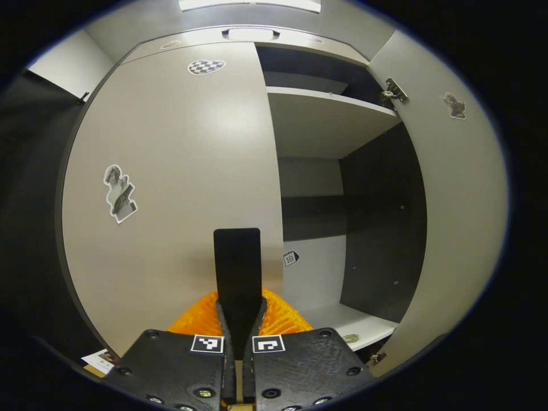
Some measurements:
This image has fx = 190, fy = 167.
1. does the dark upright handle at [237, 268] sit closer to the lens than the small tag sticker at [290, 258] does
[1] No
[2] Yes
[2]
2. How distant is the photo sticker at [120, 193] from the small tag sticker at [290, 258]?
[1] 63.0 cm
[2] 39.1 cm
[2]
3. what depth is the pale shelf at [326, 122] at
[1] 26.3 cm
[2] 18.5 cm
[1]
